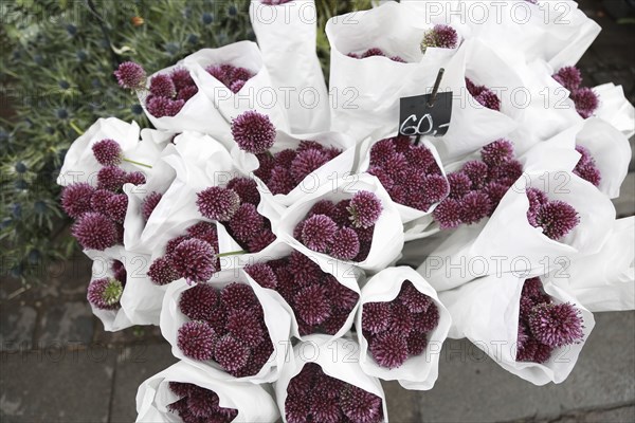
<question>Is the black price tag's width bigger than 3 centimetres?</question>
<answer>Yes</answer>
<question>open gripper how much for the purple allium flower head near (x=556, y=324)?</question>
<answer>5.6 centimetres</answer>
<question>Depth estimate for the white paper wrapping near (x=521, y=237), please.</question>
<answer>69.1 centimetres</answer>
